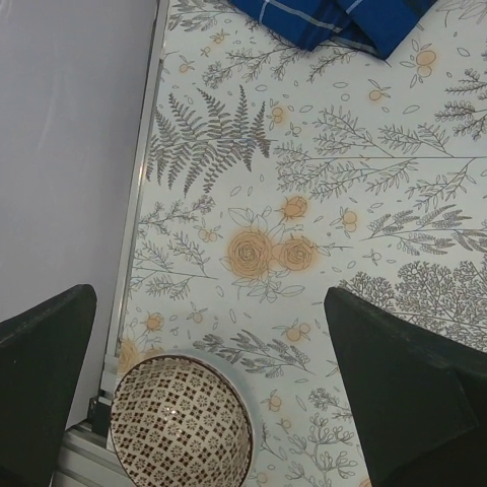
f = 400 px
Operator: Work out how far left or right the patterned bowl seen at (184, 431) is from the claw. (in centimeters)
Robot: 2.0 cm to the left.
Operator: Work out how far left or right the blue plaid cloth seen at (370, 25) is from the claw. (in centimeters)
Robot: 11.8 cm to the right.
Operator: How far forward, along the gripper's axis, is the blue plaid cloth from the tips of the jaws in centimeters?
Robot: 23.4 cm.
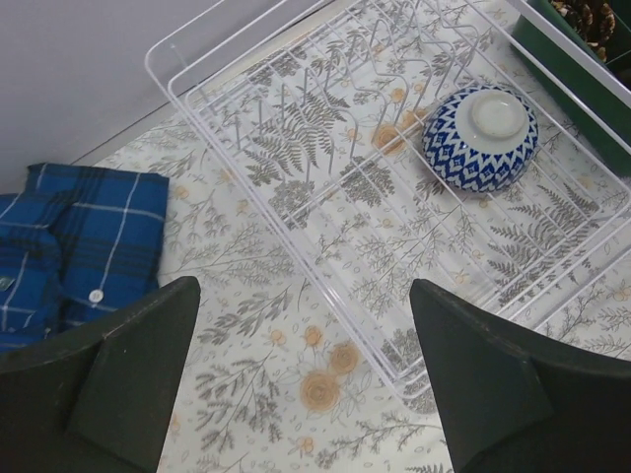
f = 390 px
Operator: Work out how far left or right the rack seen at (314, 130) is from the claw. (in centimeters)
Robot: 0.7 cm to the right.
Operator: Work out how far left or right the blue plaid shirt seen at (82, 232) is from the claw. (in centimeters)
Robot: 24.6 cm to the left.
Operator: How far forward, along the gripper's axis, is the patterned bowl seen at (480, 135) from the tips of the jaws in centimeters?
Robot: 22.8 cm.
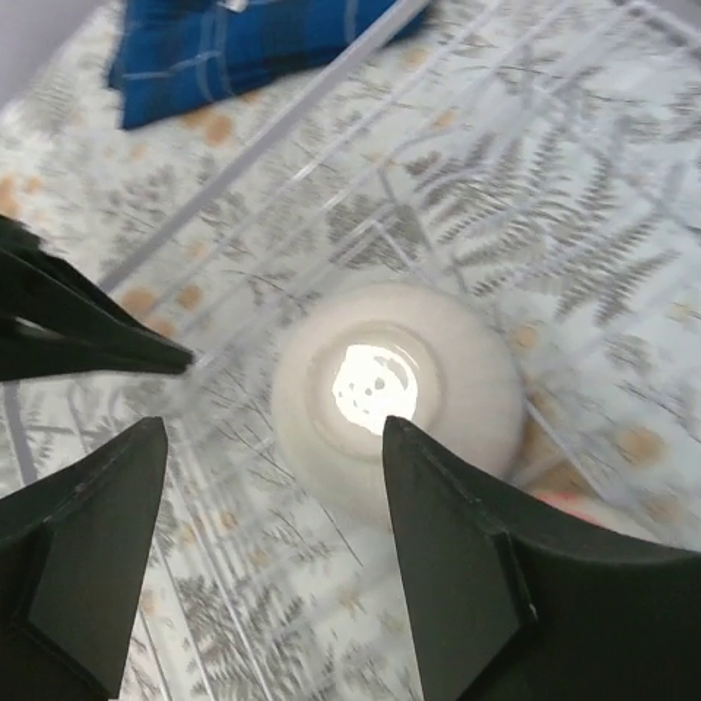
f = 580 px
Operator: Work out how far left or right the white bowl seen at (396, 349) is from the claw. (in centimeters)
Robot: 4.7 cm to the right.
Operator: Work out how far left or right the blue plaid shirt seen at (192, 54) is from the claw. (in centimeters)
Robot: 7.0 cm to the left.
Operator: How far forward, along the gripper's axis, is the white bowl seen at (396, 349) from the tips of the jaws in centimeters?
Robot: 6.5 cm.
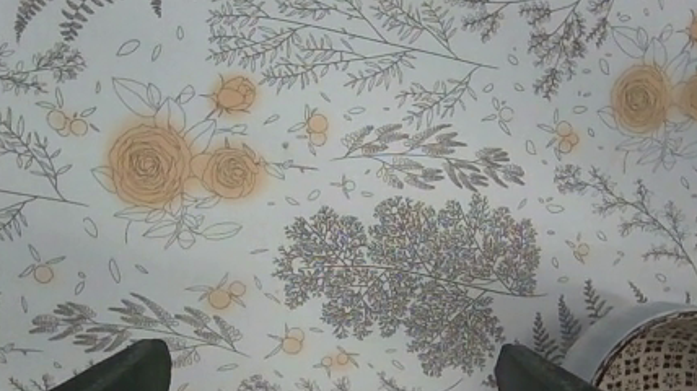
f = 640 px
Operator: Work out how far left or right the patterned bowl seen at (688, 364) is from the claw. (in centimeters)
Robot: 20.6 cm to the right.
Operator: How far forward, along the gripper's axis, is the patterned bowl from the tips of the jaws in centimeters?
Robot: 11.9 cm.
